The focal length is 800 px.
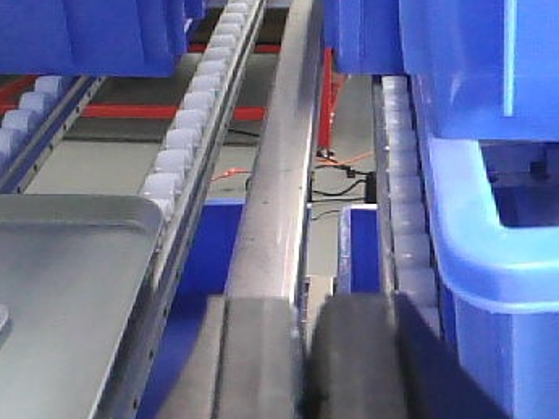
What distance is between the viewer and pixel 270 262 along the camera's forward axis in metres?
0.438

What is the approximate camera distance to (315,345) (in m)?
0.101

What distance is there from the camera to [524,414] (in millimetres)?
262

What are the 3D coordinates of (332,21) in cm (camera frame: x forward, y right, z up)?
(65.2, 4.4, 15.6)

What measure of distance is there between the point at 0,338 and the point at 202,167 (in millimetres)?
270

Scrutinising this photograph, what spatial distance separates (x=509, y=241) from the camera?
0.221m

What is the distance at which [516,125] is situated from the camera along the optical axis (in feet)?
0.900

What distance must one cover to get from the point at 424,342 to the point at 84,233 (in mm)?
428

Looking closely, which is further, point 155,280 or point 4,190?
point 4,190

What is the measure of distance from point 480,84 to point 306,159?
294mm

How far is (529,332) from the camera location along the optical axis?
0.243 metres

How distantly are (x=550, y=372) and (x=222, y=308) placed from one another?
173mm

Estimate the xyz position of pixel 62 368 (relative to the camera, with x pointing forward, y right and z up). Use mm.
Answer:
(405, -106, -77)

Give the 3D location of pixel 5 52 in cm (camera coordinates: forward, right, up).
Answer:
(70.8, -24.3, 14.0)

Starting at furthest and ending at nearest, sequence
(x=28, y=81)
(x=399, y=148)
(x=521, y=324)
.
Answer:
(x=28, y=81)
(x=399, y=148)
(x=521, y=324)

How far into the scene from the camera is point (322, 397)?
92 millimetres

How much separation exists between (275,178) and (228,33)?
1.246ft

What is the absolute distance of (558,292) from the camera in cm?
21.4

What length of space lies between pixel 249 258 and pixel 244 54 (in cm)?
45.6

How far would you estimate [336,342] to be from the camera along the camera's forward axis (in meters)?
0.100

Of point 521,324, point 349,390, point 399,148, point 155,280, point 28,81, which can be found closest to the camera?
point 349,390

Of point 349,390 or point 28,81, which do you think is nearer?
point 349,390

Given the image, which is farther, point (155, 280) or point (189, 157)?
point (189, 157)
